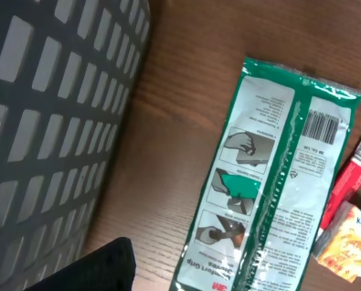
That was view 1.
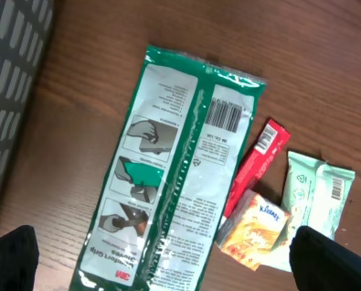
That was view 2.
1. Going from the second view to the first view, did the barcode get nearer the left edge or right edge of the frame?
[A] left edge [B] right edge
B
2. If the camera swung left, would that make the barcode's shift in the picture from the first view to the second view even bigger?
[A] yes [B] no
B
